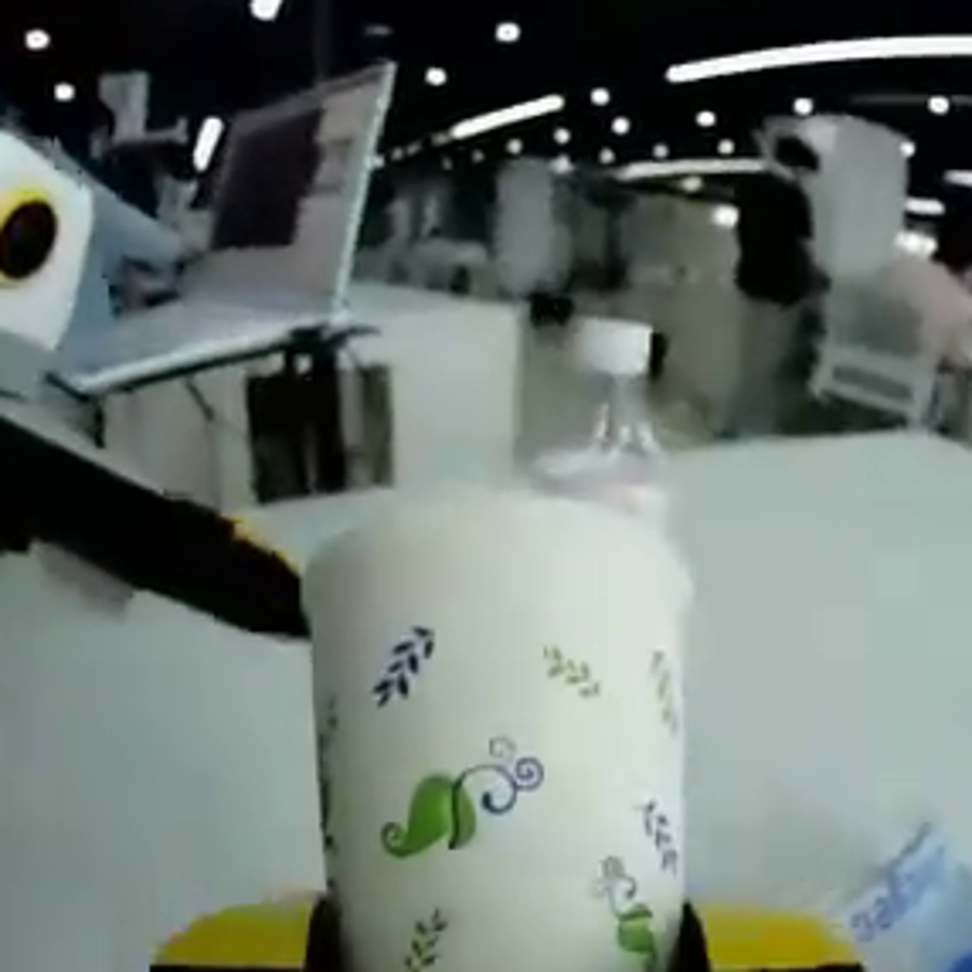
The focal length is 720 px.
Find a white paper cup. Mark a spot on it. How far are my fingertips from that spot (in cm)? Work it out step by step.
Where the fingertips would meet: pixel (563, 887), depth: about 12.8 cm
White paper cup: pixel (497, 776), depth: about 8.9 cm
Forward = object depth - fingertip depth = 8.9 - 12.8 = -3.9 cm
Right of the fingertips: about -1.2 cm
Down from the fingertips: about -3.2 cm
Straight-line distance = sqrt(forward^2 + right^2 + down^2) = sqrt((-3.9)^2 + (-1.2)^2 + (-3.2)^2) = 5.2 cm
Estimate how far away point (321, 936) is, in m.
0.091
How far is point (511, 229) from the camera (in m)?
4.222
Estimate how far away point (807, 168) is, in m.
2.693
